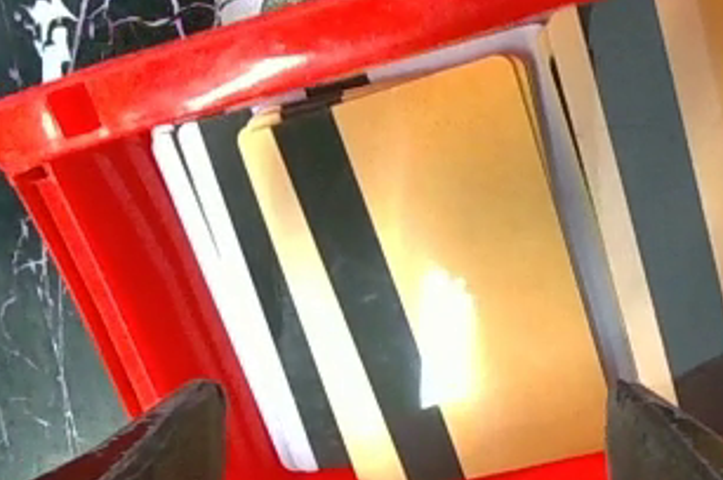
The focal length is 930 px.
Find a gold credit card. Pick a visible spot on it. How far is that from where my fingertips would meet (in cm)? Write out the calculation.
Where the fingertips would meet: at (417, 405), depth: about 14.9 cm
Gold credit card: at (406, 203), depth: about 18.1 cm
Ahead = object depth - fingertip depth = 18.1 - 14.9 = 3.2 cm
Right of the fingertips: about -0.3 cm
Down from the fingertips: about -3.5 cm
Total distance = sqrt(ahead^2 + right^2 + down^2) = sqrt(3.2^2 + (-0.3)^2 + (-3.5)^2) = 4.8 cm
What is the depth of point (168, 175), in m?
0.19
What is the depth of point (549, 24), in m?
0.16
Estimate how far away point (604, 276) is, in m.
0.18
